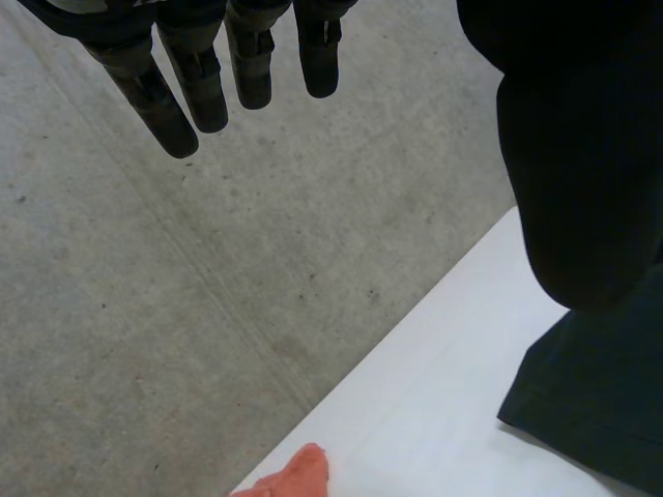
Q: In this picture, how far from the camera is the concrete wall near (156, 310)?
A: approx. 577 mm
Q: Tell me how far into the scene the surface at (350, 448) sits, measured from the camera.
A: approx. 490 mm
Q: how far away is the surface at (244, 381) from the concrete wall near (156, 310)
A: approx. 170 mm
